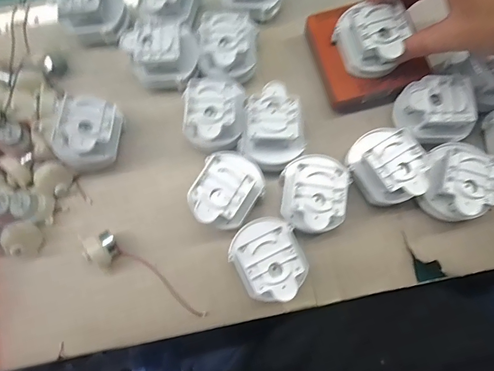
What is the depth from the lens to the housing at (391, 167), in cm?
32.0
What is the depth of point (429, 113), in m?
0.306
